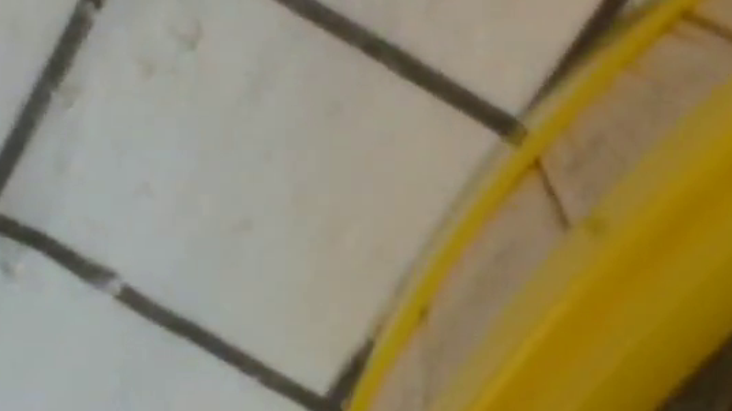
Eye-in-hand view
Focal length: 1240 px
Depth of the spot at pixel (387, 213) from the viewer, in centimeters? 15.0 cm, roughly.
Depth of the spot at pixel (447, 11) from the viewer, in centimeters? 14.4 cm, roughly.
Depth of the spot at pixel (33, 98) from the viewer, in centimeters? 14.8 cm, roughly.
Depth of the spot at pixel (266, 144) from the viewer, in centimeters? 14.9 cm, roughly.
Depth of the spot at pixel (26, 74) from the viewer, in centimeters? 14.8 cm, roughly.
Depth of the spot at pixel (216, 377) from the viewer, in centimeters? 15.6 cm, roughly.
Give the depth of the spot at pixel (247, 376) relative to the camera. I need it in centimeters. I'd estimate 15.5 cm.
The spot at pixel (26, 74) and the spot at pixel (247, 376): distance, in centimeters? Somewhere around 4.6 cm.
